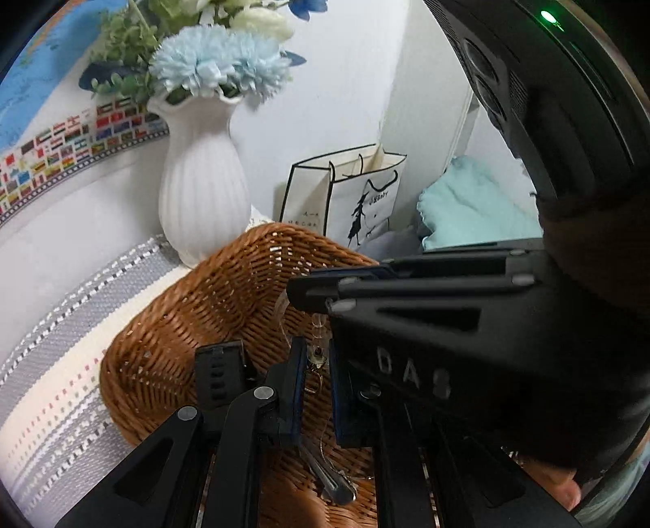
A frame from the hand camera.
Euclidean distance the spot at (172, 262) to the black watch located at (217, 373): 18.8 centimetres.
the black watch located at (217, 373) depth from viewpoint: 10.0 centimetres.
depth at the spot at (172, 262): 23.8 centimetres.
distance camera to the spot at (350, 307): 7.4 centimetres.
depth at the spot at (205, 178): 17.4 centimetres.
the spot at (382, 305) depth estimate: 6.8 centimetres.
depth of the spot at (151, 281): 21.6 centimetres.
